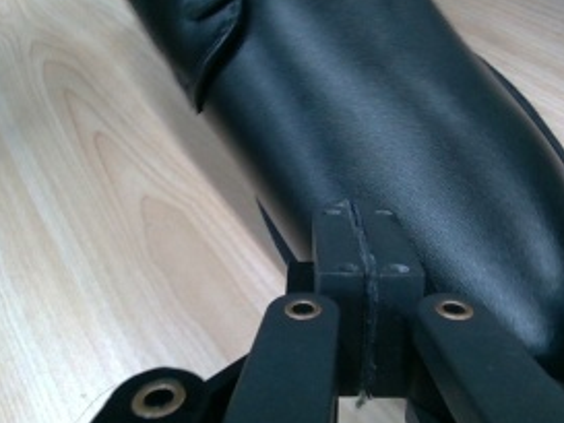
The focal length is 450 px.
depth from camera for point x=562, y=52 17.1 centimeters.
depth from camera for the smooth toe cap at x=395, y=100 13.1 centimeters.
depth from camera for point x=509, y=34 18.3 centimeters.
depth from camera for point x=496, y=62 17.9 centimeters.
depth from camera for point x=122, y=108 24.9 centimeters.
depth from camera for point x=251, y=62 13.7 centimeters.
